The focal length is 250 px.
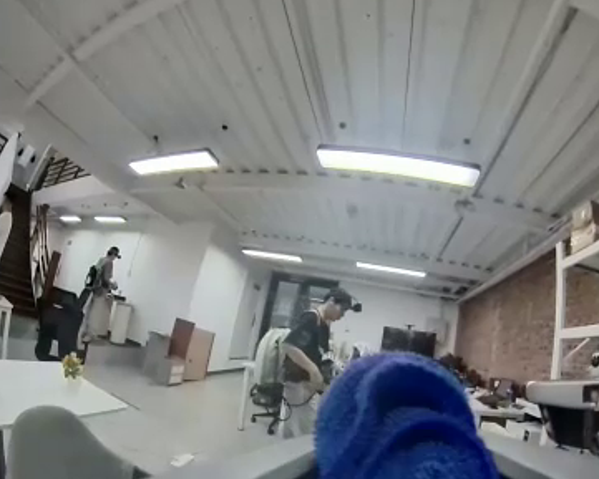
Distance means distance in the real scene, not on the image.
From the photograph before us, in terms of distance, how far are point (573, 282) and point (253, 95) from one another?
3196mm

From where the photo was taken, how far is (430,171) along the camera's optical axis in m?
1.672

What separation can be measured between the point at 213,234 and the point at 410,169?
3876 mm

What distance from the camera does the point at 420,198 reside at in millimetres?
2410

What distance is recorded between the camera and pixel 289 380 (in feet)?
4.824

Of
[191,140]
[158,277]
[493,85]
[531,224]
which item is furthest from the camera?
[158,277]

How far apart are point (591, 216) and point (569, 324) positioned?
4.063 feet

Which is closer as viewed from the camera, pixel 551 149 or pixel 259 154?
pixel 551 149

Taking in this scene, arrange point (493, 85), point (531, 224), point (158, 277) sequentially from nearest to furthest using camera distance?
point (493, 85) < point (531, 224) < point (158, 277)

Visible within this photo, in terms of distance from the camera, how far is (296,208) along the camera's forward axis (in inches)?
148.62

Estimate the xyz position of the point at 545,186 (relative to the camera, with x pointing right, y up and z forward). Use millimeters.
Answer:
(2137, 661, 1627)

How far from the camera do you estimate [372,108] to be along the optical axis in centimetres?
186.2

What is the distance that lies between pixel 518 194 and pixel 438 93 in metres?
1.355

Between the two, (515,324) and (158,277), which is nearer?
(515,324)

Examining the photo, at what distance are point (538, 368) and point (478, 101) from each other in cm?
248.9

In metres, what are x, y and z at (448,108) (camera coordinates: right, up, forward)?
(0.967, 1.006, 1.562)

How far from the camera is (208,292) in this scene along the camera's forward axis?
4.712 m

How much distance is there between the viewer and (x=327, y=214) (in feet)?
12.097

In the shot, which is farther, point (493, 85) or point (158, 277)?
point (158, 277)

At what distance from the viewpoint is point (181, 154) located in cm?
242.6

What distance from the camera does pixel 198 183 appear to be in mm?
3454

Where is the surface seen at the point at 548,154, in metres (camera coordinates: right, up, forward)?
(1.839, 0.837, 1.377)

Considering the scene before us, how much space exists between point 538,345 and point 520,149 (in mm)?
1941
